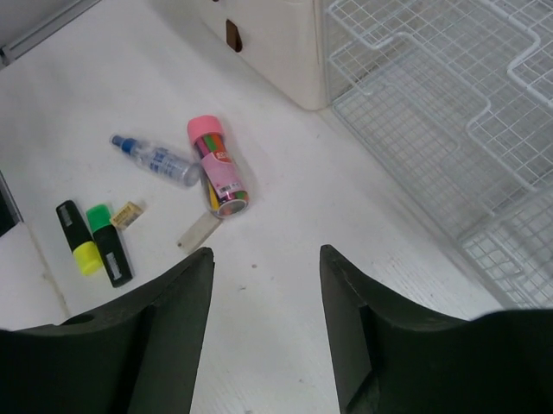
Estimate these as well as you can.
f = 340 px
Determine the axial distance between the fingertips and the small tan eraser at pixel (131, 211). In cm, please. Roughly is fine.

18

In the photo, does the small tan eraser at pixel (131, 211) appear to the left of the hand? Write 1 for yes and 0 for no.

1

